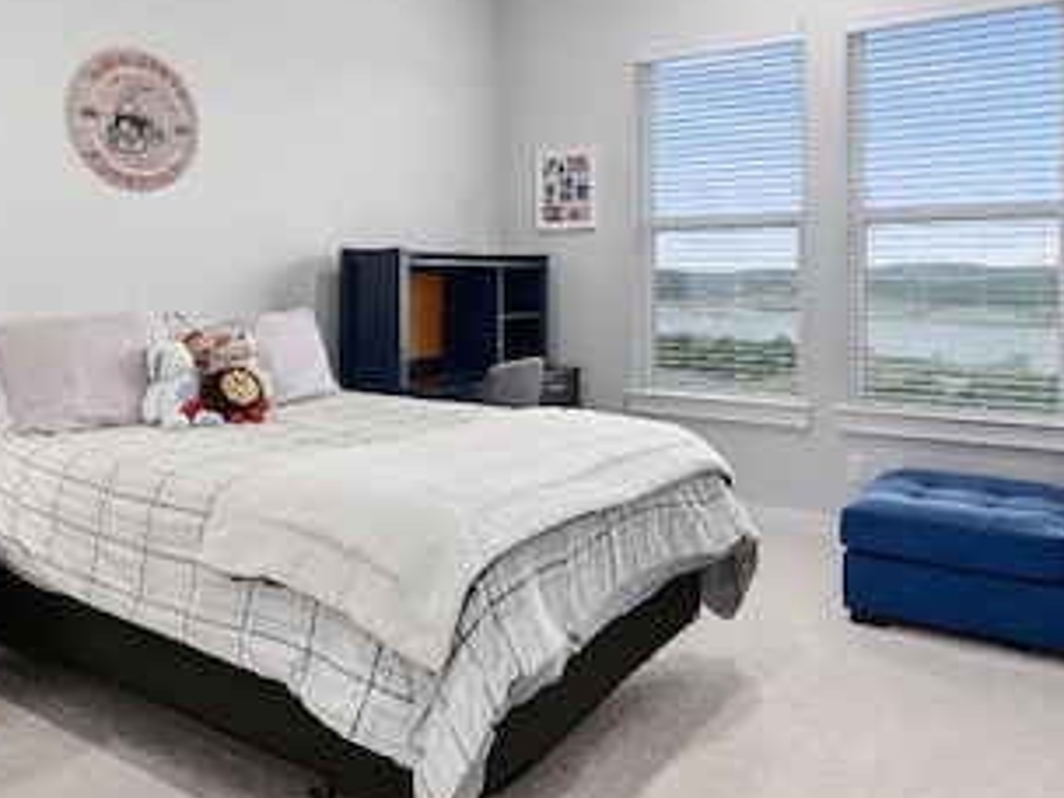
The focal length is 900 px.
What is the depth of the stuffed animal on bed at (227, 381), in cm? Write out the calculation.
Edges: (227, 327), (227, 422)
Real size ≈ 33.2 cm
Size in pixels = 422 - 327 = 95 px
Distance = focal length * real size / size in pixels = 900 * 33.2 / 95 = 314.5 cm
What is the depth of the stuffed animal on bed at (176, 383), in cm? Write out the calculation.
Edges: (175, 338), (175, 429)
Real size ≈ 31.0 cm
Size in pixels = 429 - 338 = 91 px
Distance = focal length * real size / size in pixels = 900 * 31.0 / 91 = 306.6 cm
